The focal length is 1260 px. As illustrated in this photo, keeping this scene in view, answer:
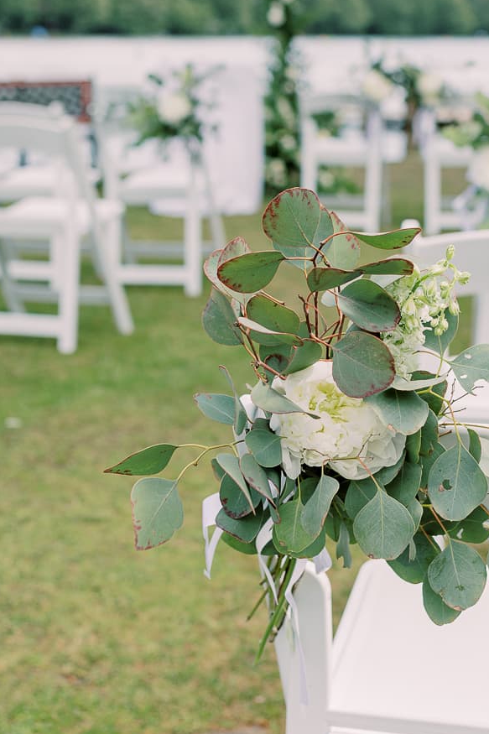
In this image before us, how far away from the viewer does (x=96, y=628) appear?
9.57 feet

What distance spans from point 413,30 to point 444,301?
7.80m

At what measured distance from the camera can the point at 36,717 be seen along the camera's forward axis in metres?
2.54

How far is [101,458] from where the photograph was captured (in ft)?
13.2

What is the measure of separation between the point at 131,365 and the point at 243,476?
12.8ft

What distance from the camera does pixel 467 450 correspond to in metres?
1.19

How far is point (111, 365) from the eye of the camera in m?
5.11

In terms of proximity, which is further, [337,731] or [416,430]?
[337,731]

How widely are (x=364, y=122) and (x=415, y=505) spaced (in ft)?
22.4

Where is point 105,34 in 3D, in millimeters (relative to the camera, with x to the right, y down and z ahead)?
(-1055, -2513, 9445)

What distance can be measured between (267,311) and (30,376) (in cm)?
391

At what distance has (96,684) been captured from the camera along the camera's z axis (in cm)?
267

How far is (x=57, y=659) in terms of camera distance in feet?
9.11

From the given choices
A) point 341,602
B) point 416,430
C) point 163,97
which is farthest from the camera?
point 163,97

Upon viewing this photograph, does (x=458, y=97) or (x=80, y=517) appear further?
(x=458, y=97)

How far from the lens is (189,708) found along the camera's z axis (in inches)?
101

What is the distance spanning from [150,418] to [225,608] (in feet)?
4.94

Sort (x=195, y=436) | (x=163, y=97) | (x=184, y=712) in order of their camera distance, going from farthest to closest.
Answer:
(x=163, y=97) → (x=195, y=436) → (x=184, y=712)

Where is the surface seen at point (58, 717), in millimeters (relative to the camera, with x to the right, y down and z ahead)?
(-360, 679, 2536)

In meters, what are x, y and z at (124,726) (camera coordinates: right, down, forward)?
(-0.23, 0.69, 2.50)

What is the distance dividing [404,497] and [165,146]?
5455mm

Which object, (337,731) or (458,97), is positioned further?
(458,97)

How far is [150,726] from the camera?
2505 millimetres
